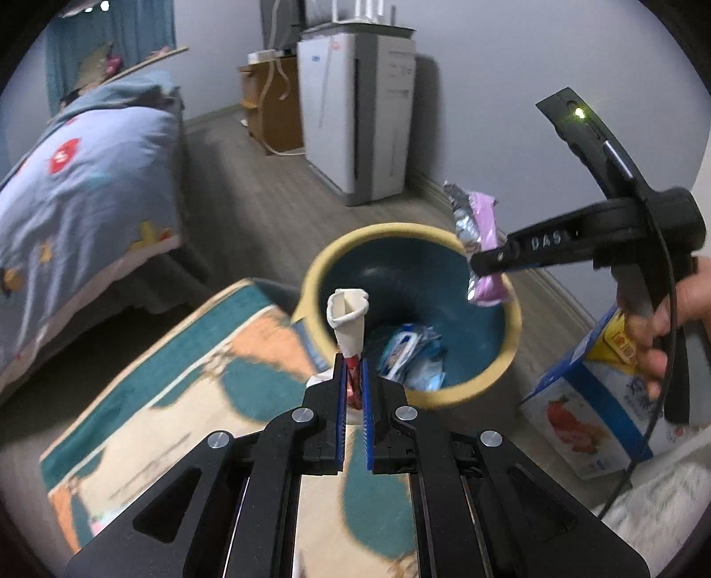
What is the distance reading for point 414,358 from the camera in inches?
17.74

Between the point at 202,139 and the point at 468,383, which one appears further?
the point at 202,139

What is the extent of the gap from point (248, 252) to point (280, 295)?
0.354 m

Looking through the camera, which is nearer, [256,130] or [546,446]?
[546,446]

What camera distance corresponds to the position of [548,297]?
602 mm

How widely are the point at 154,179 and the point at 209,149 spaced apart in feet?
4.673

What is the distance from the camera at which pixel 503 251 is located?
16.1 cm

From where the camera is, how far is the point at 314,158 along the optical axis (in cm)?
95.1

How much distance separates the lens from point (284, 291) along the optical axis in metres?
0.459

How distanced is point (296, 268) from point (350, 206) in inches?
12.51

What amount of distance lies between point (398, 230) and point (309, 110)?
0.730 metres

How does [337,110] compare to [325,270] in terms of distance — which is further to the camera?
[337,110]

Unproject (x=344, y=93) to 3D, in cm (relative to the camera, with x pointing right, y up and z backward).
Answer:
(-3.1, 53.1, -58.3)

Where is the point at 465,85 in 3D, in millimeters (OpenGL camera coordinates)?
(297, 565, -537)

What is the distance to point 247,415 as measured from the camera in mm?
240

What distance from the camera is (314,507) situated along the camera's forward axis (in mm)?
187

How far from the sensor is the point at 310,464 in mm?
66
